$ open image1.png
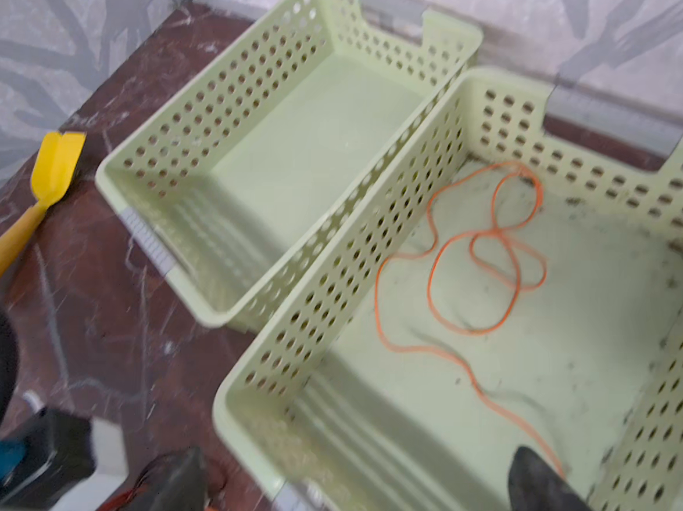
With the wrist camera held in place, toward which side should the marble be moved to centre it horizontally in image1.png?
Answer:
right
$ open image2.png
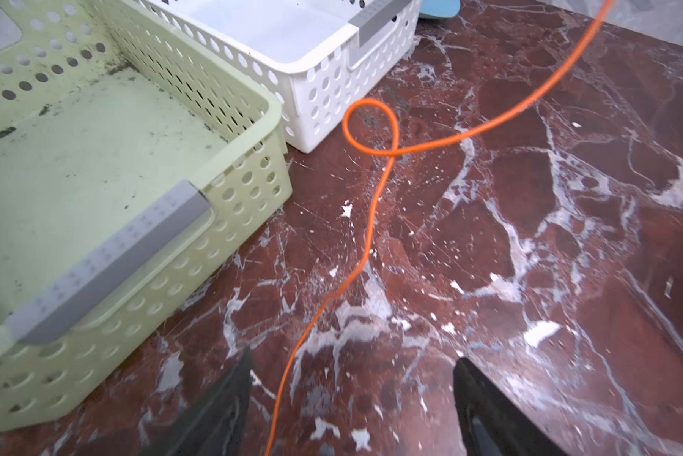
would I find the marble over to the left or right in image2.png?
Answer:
right
